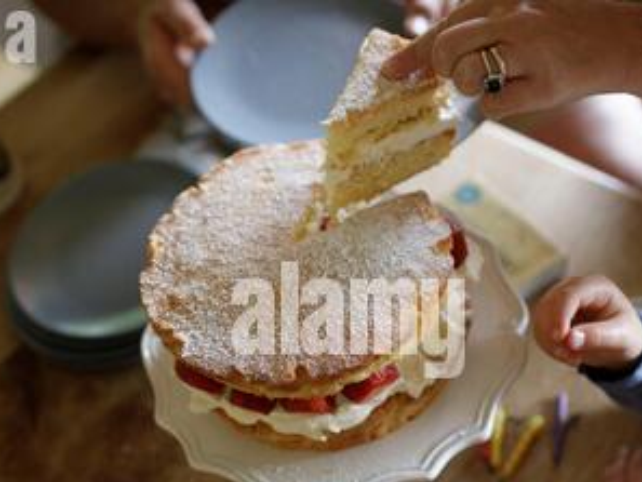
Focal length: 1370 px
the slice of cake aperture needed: 3 inches
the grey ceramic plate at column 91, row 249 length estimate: 6 inches
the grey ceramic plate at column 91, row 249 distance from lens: 41 inches
